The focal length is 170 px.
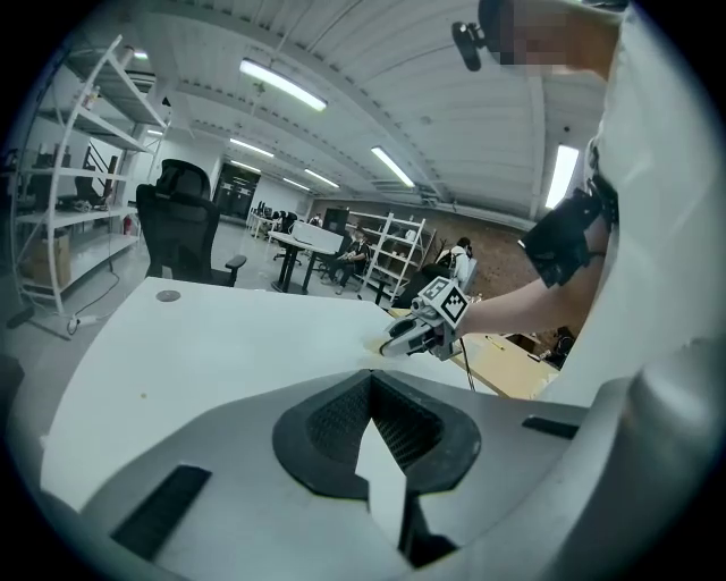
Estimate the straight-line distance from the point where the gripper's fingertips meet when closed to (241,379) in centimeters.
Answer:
22.7

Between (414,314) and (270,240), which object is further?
(270,240)

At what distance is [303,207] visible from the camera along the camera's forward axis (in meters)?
5.342

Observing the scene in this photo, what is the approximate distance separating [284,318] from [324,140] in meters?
4.209

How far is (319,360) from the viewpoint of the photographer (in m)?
0.315

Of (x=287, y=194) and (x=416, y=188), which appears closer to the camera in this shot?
(x=416, y=188)

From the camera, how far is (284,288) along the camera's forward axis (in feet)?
7.291

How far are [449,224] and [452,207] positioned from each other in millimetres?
403

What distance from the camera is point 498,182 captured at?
2191 mm

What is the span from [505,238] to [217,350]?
4165mm

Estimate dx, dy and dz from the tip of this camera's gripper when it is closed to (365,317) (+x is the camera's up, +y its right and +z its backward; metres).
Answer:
(-0.049, -0.008, -0.492)

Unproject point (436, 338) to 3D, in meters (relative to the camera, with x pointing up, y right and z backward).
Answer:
(-0.099, 0.138, -0.315)

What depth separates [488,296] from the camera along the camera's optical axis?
297.1 centimetres

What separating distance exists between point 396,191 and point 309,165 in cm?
286.9

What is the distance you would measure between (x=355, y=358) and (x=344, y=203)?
21.883 ft

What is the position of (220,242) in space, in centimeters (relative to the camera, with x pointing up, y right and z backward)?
(110.0, -346.9, -330.5)

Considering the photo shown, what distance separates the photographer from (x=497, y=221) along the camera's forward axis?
2.838m

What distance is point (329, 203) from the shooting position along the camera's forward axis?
5.320 metres

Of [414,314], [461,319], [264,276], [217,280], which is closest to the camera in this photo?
[461,319]

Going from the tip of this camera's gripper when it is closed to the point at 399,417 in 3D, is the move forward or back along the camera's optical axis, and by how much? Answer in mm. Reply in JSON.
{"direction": "back", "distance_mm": 33}

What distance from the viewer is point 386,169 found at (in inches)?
139.88

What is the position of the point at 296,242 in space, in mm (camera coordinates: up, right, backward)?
(587, -883, -2059)

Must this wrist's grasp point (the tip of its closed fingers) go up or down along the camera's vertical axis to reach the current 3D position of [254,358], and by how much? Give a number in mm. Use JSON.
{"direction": "down", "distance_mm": 66}

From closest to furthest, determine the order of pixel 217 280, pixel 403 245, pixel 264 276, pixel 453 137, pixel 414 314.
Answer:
pixel 414 314 → pixel 217 280 → pixel 453 137 → pixel 264 276 → pixel 403 245

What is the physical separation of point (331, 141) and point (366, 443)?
4395 mm

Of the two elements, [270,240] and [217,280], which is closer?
[217,280]

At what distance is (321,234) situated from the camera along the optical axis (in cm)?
224.5
